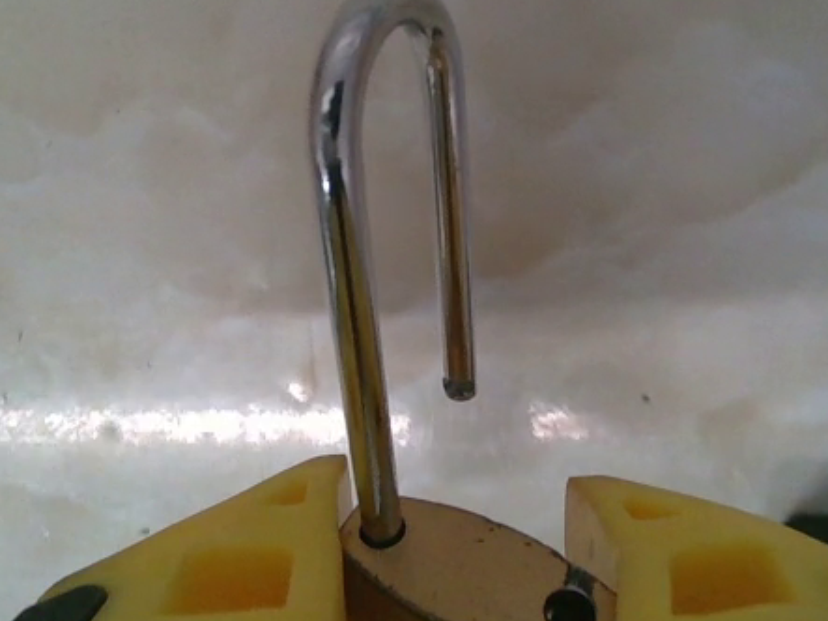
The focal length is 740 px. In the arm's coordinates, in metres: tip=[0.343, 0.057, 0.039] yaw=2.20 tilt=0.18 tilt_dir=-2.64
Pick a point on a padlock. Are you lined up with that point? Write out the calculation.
Padlock: at (468, 593)
Going straight down, the gripper lands at: (448, 396)
Offset right in the image ≈ 0.001 m
Offset up in the image ≈ 0.009 m (as if seen from straight overhead; perspective puts the point's pixel below the landing spot)
Image right, in the arm's axes = (cos(yaw), sin(yaw)) = (cos(2.20), sin(2.20)) = (-0.589, 0.808)
Image up, in the arm's axes = (-sin(yaw), cos(yaw)) = (-0.808, -0.589)
Move = offset right × image right + offset up × image up = 0.001 × (-0.589, 0.808) + 0.009 × (-0.808, -0.589) = (-0.008, -0.004) m
Target = tip + move = (0.343, 0.057) + (-0.008, -0.004) = (0.335, 0.053) m
Distance to move = √((-0.008)² + (-0.004)²) = 0.009 m
Lined up (within 0.02 m)? 0.009 < 0.02, so yes
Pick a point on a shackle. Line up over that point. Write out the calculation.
Shackle: at (342, 242)
Going straight down, the gripper lands at: (448, 396)
Offset right in the image ≈ -0.011 m
Offset up in the image ≈ 0.039 m
Image right, in the arm's axes = (cos(yaw), sin(yaw)) = (cos(2.20), sin(2.20)) = (-0.589, 0.808)
Image up, in the arm's axes = (-sin(yaw), cos(yaw)) = (-0.808, -0.589)
Move = offset right × image right + offset up × image up = -0.011 × (-0.589, 0.808) + 0.039 × (-0.808, -0.589) = (-0.025, -0.032) m
Target = tip + move = (0.343, 0.057) + (-0.025, -0.032) = (0.318, 0.025) m
Distance to move = √((-0.025)² + (-0.032)²) = 0.041 m
Lined up before moving (within 0.02 m)? 0.041 ≥ 0.02, so no
